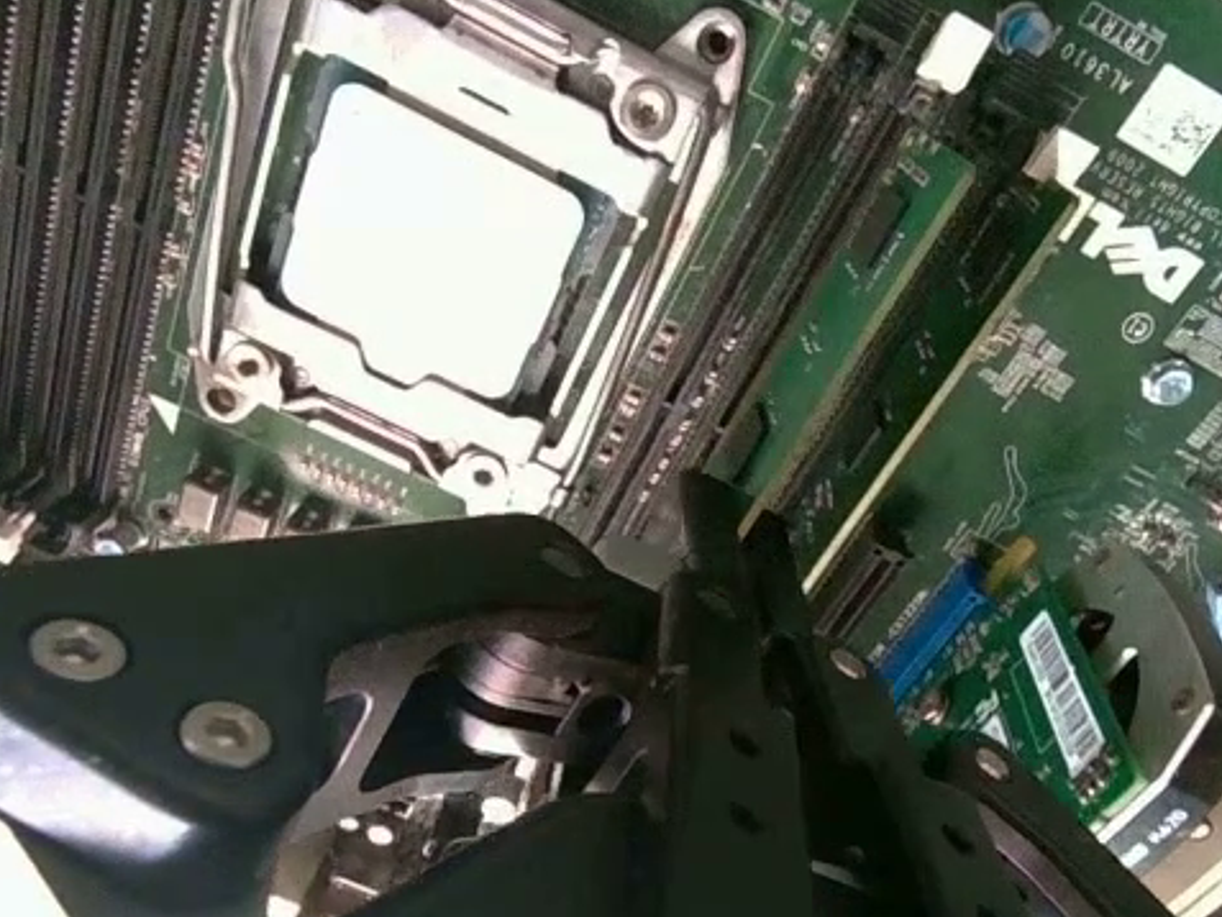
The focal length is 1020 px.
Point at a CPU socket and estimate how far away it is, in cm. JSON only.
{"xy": [485, 175], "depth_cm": 15.9}
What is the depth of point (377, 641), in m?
0.09
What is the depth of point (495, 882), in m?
0.08
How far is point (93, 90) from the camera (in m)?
0.16
